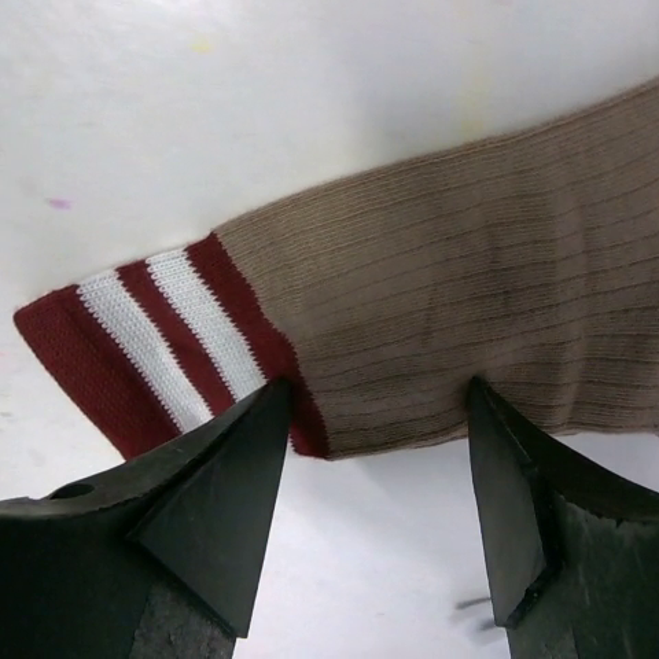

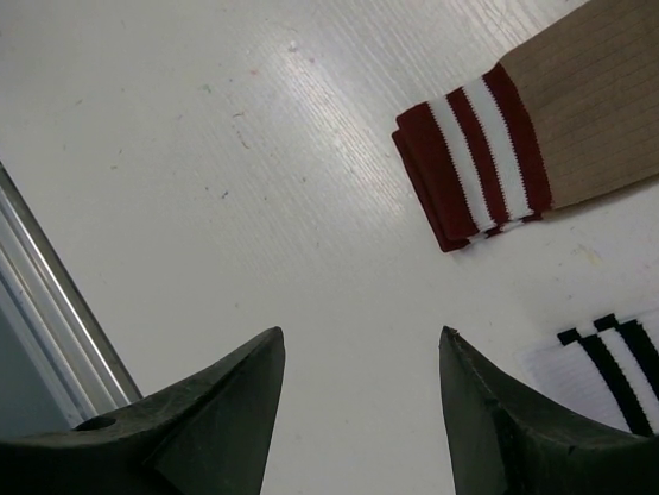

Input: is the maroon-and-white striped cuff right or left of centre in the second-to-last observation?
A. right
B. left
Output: B
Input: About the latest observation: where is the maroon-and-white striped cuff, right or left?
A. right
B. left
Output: A
